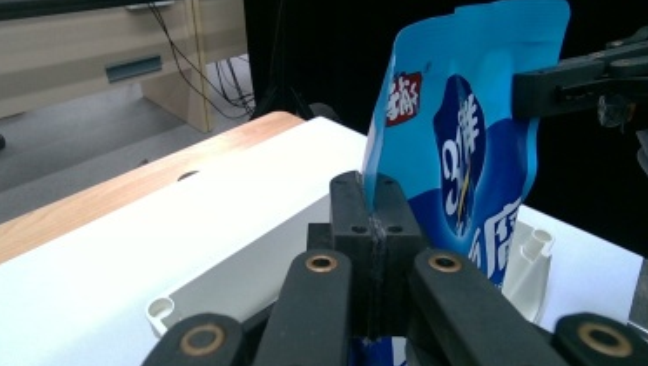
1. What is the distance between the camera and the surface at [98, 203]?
48.0 cm
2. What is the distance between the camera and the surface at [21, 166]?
148.0 cm
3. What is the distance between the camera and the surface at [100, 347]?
31.2 cm
